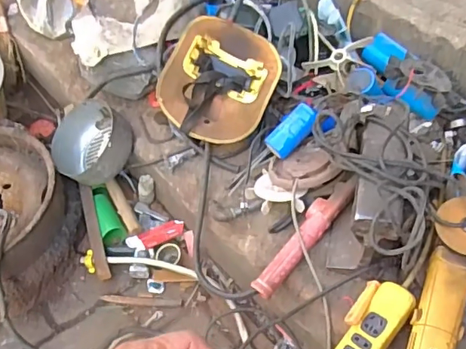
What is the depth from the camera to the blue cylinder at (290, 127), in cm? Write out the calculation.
Edges: (313, 108), (271, 151)
True size parallel to the image plane: about 11.1 cm
Size in pixels = sqrt((313 - 271)^2 + (151 - 108)^2) = 60 px
Focal length: about 500 px
Distance from the camera = focal length * true size / size in pixels = 500 * 11.1 / 60 = 92.5 cm
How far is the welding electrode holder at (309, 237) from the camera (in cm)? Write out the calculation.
Edges: (354, 177), (260, 296)
True size parallel to the image plane: about 26.1 cm
Size in pixels = sqrt((354 - 260)^2 + (296 - 177)^2) = 152 px
Distance from the camera = focal length * true size / size in pixels = 500 * 26.1 / 152 = 85.9 cm
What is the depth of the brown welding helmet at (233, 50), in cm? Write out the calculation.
Edges: (245, 27), (190, 136)
True size parallel to the image plane: about 23.7 cm
Size in pixels = sqrt((245 - 190)^2 + (136 - 27)^2) = 122 px
Distance from the camera = focal length * true size / size in pixels = 500 * 23.7 / 122 = 97.1 cm
